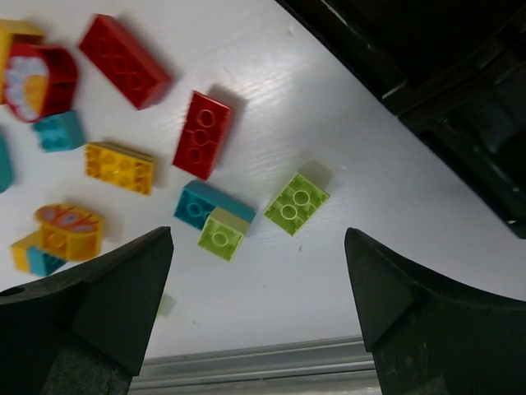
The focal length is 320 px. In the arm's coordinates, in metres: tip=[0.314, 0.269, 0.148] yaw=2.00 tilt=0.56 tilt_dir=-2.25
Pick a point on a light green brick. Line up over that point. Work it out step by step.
Light green brick: at (223, 234)
Spot straight below the gripper: (305, 164)
Gap right in the picture ~ -0.055 m
Gap up in the picture ~ -0.050 m
Picture right, in the arm's axes = (cos(yaw), sin(yaw)) = (cos(2.00), sin(2.00)) = (-0.416, 0.909)
Picture up, in the arm's axes = (-sin(yaw), cos(yaw)) = (-0.909, -0.416)
Move = gap right * picture right + gap up * picture up = -0.055 * (-0.416, 0.909) + (-0.050) * (-0.909, -0.416) = (0.068, -0.029) m
Goal = tip + move = (0.314, 0.269) + (0.068, -0.029) = (0.382, 0.240) m
Length of the move = sqrt(0.068**2 + (-0.029)**2) = 0.074 m
Lined up already (within 0.02 m)? 0.074 >= 0.02, so no
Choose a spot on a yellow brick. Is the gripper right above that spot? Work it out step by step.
Yellow brick: at (113, 164)
Spot straight below the gripper: (305, 164)
Gap right in the picture ~ -0.163 m
Gap up in the picture ~ -0.005 m
Picture right, in the arm's axes = (cos(yaw), sin(yaw)) = (cos(2.00), sin(2.00)) = (-0.416, 0.909)
Picture up, in the arm's axes = (-sin(yaw), cos(yaw)) = (-0.909, -0.416)
Move = gap right * picture right + gap up * picture up = -0.163 * (-0.416, 0.909) + (-0.005) * (-0.909, -0.416) = (0.072, -0.146) m
Goal = tip + move = (0.314, 0.269) + (0.072, -0.146) = (0.386, 0.123) m
Length of the move = sqrt(0.072**2 + (-0.146)**2) = 0.163 m
Lined up (within 0.02 m)? 0.163 >= 0.02, so no
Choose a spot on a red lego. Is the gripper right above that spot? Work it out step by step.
Red lego: at (108, 44)
Spot straight below the gripper: (305, 164)
Gap right in the picture ~ -0.142 m
Gap up in the picture ~ 0.088 m
Picture right, in the arm's axes = (cos(yaw), sin(yaw)) = (cos(2.00), sin(2.00)) = (-0.416, 0.909)
Picture up, in the arm's axes = (-sin(yaw), cos(yaw)) = (-0.909, -0.416)
Move = gap right * picture right + gap up * picture up = -0.142 * (-0.416, 0.909) + 0.088 * (-0.909, -0.416) = (-0.021, -0.166) m
Goal = tip + move = (0.314, 0.269) + (-0.021, -0.166) = (0.293, 0.103) m
Length of the move = sqrt((-0.021)**2 + (-0.166)**2) = 0.167 m
Lined up (within 0.02 m)? 0.167 >= 0.02, so no
